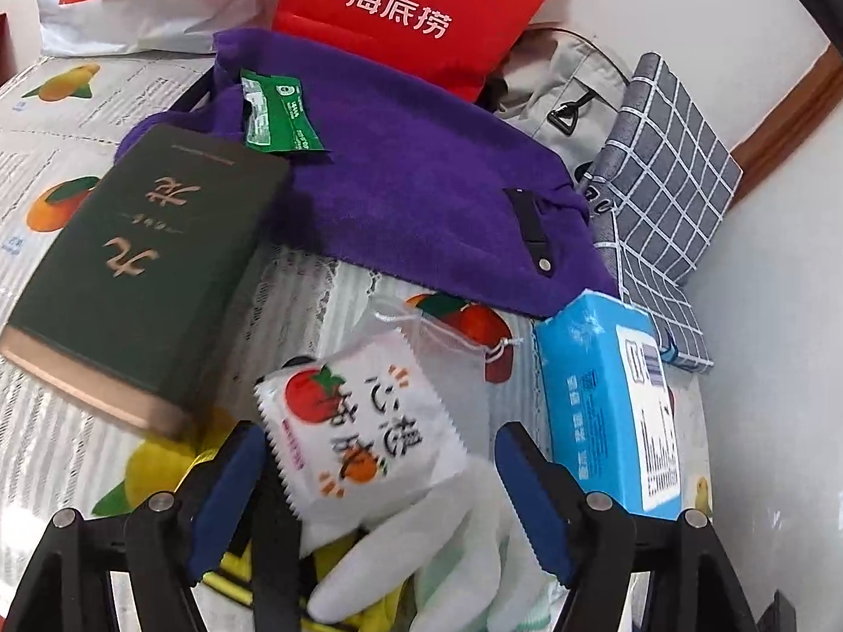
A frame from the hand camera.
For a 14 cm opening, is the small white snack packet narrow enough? Yes
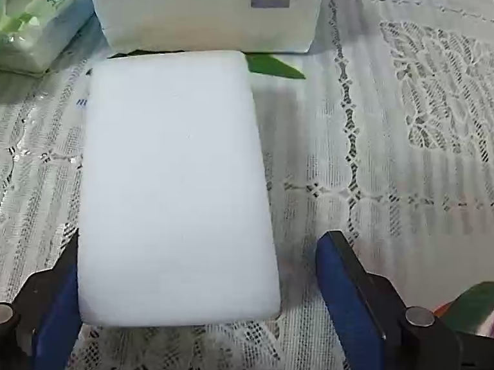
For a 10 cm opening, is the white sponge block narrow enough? Yes
